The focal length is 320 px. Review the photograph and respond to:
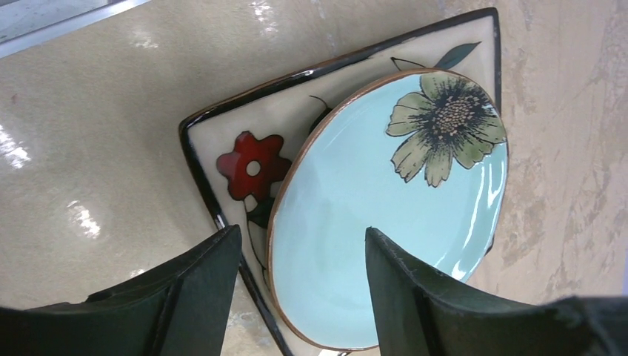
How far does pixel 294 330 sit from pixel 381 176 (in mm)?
110

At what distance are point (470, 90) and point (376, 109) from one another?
7.2 centimetres

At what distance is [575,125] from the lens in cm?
37.2

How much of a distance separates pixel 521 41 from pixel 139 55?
0.313 metres

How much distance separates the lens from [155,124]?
7.00 inches

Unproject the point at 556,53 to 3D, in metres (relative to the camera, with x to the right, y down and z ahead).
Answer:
(0.240, -0.127, 0.318)

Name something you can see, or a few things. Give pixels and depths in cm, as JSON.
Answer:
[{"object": "pale-teal plate", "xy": [370, 207], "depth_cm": 21.1}, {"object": "square plate", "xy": [244, 148], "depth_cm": 16.1}]

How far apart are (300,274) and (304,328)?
39mm

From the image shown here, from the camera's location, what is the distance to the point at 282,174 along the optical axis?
0.594 feet

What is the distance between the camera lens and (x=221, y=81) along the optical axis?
7.34 inches

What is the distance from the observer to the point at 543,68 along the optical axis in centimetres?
31.6

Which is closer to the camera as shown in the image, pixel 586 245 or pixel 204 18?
pixel 204 18

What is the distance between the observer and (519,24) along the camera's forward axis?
28.3cm

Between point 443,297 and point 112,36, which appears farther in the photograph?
point 112,36

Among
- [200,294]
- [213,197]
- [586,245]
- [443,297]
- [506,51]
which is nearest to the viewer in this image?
[443,297]

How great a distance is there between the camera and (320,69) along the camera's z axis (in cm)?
16.1

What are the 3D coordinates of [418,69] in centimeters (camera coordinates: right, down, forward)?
(5.6, -6.2, 18.0)

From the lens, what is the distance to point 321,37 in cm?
20.6
